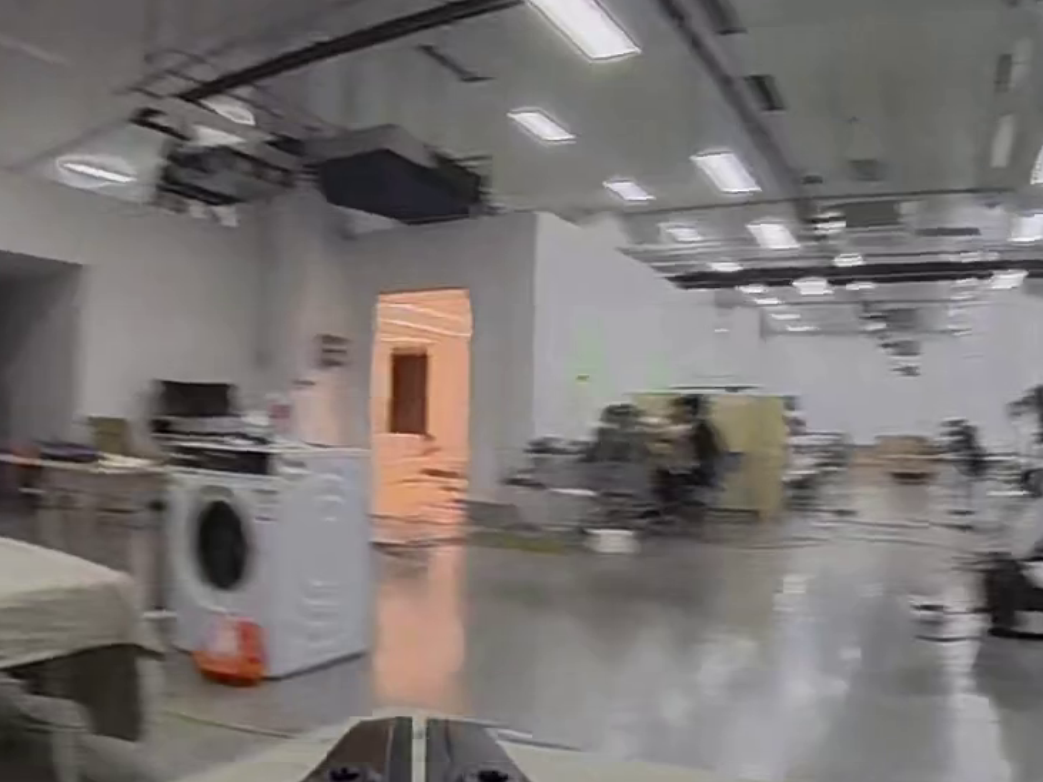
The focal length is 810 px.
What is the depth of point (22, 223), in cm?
664.9
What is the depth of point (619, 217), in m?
8.437
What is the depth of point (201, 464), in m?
3.015
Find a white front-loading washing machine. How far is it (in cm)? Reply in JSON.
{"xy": [270, 545], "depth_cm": 280.5}
